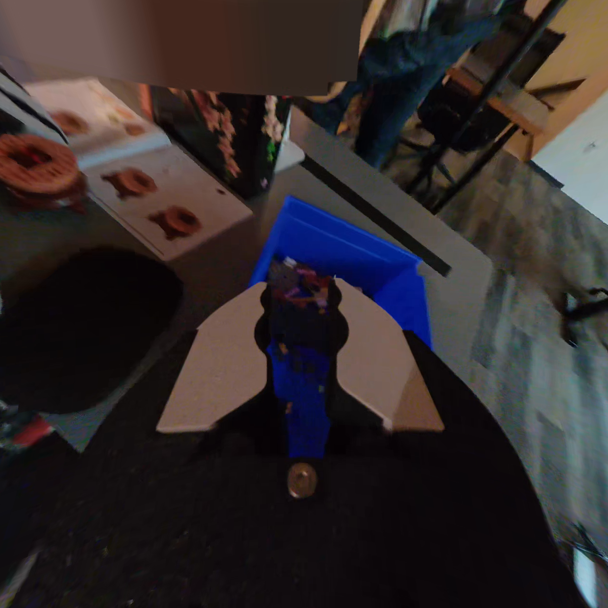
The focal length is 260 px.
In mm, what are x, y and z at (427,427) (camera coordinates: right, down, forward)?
(30, 30, 62)

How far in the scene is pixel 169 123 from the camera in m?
0.444

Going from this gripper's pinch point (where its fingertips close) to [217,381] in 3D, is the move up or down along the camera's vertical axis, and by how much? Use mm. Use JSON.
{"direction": "down", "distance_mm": 33}

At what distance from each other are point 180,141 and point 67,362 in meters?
0.412

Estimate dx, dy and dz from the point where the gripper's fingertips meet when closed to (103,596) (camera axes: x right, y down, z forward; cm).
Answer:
(-2.8, 5.3, -10.6)

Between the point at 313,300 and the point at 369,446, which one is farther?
the point at 313,300

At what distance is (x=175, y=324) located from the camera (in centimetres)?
30.8

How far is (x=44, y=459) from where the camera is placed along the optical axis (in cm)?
26.5

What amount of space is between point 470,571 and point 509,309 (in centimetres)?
216.2

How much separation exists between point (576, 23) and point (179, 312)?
17.415 feet

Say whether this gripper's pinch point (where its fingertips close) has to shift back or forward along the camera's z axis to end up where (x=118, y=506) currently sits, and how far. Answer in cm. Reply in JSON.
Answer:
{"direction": "back", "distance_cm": 9.5}

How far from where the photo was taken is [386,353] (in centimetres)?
8.3

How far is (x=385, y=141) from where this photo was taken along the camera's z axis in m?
1.160

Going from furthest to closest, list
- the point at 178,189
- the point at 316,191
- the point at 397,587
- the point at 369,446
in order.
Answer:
the point at 316,191 → the point at 178,189 → the point at 369,446 → the point at 397,587

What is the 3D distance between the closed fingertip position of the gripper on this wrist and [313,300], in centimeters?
23.6

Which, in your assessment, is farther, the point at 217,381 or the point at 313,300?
the point at 313,300

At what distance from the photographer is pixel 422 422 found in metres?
0.063

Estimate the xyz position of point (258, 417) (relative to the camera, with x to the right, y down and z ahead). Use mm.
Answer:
(-13, 32, 72)

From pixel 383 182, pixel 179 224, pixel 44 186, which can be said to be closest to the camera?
pixel 44 186

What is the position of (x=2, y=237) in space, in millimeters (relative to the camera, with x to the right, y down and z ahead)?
(-342, -75, 290)

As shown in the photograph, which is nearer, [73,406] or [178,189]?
[73,406]

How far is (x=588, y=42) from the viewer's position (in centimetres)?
294.2

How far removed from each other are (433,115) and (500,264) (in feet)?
3.918

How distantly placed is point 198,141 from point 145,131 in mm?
91

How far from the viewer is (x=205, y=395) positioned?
0.069m

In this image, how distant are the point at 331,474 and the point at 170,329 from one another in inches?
11.87

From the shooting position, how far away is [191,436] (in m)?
0.060
